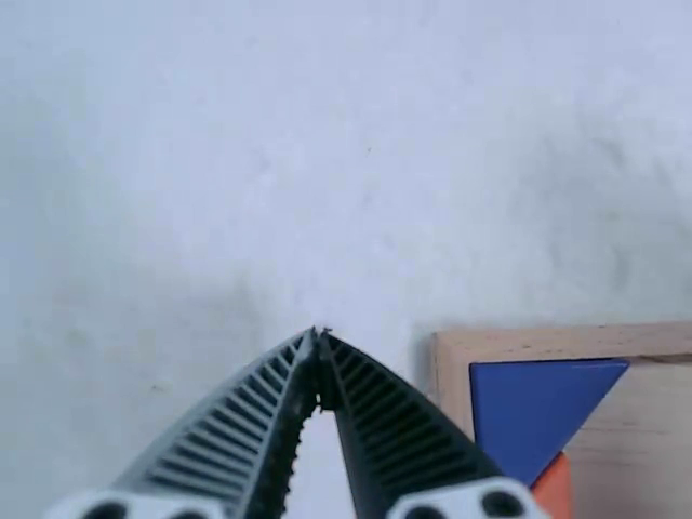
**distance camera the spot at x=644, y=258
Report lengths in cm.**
15.9 cm

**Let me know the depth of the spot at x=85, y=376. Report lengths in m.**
0.151 m

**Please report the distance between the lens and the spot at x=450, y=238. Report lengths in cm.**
16.0 cm

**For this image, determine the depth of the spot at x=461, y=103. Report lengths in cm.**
17.0 cm

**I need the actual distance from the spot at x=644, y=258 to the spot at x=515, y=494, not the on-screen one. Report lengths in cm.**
11.6 cm

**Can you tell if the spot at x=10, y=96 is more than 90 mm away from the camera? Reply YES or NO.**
YES

